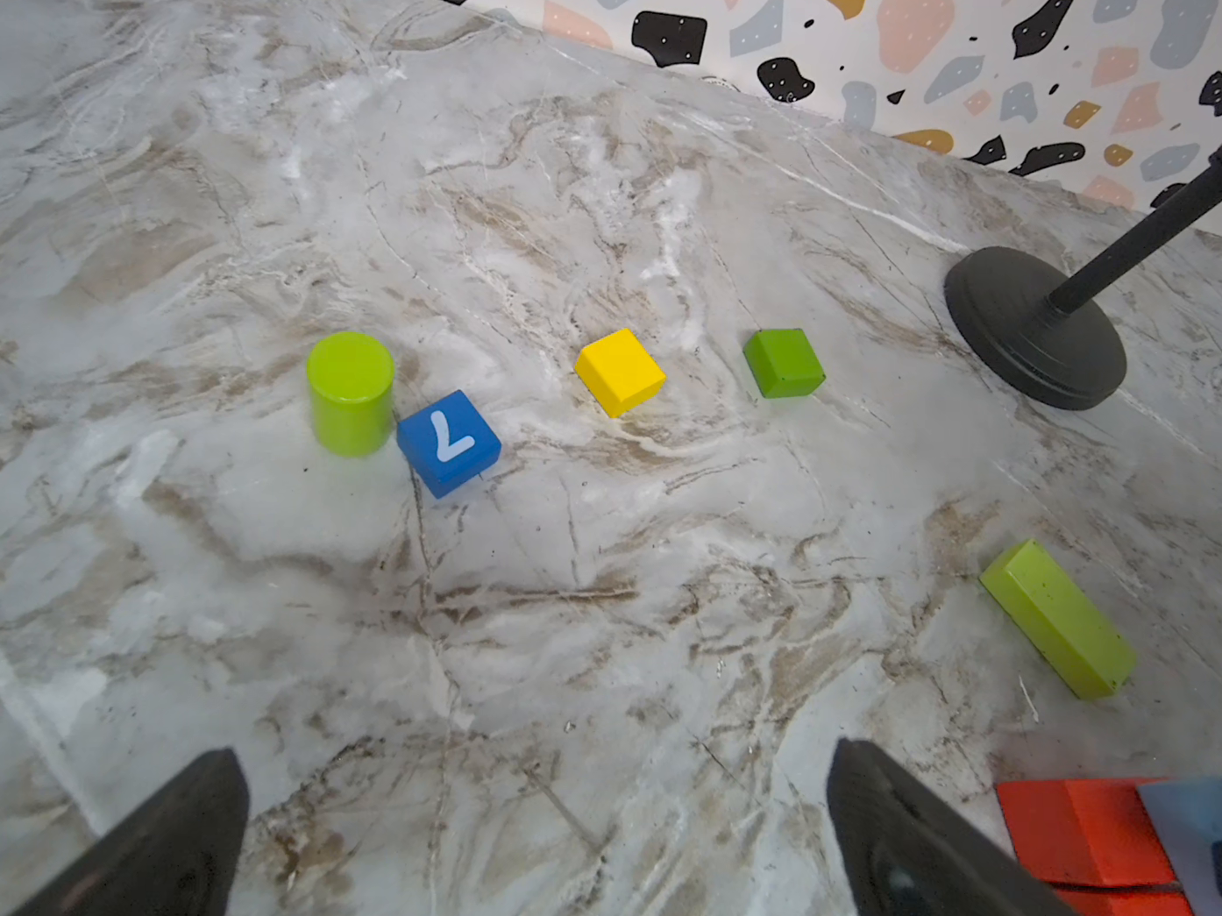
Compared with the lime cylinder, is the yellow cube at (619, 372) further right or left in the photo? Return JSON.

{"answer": "right"}

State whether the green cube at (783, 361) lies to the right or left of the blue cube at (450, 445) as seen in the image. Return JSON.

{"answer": "right"}

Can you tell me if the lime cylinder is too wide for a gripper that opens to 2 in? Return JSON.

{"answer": false}

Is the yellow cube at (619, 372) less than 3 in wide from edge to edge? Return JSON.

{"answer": true}

